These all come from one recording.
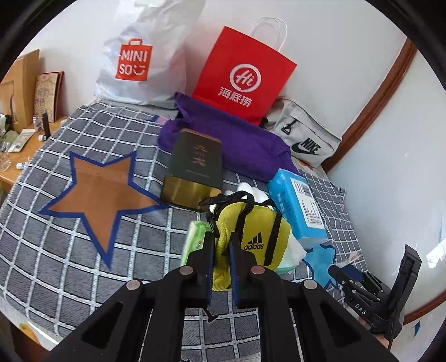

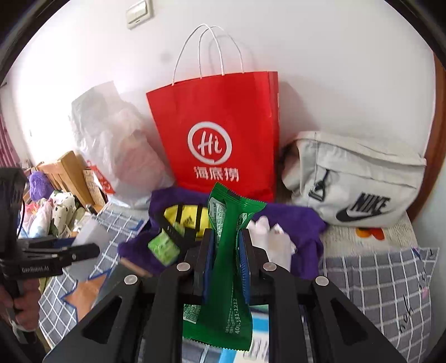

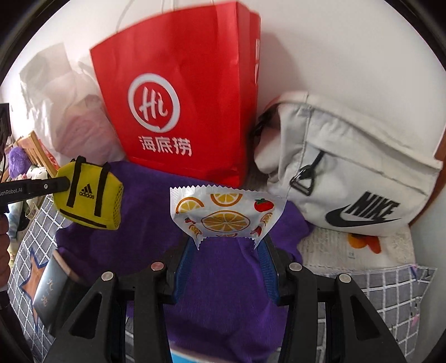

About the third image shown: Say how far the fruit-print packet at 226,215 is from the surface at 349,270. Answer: ~9.1 inches
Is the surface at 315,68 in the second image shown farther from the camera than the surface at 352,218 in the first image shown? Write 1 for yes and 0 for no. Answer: 0
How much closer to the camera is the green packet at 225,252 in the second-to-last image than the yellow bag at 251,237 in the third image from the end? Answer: 1.1 inches
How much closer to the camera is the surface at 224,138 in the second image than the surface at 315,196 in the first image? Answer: 7.3 inches
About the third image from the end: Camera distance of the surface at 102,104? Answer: ~11.9 inches
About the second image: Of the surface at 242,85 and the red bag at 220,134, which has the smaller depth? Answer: The surface at 242,85
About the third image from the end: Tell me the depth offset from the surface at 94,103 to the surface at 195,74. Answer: ~6.1 inches
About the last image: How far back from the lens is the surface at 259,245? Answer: ~4.2 inches
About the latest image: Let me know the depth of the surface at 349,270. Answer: ~7.3 inches
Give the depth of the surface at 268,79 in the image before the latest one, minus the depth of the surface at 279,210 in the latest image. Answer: 4.5 inches
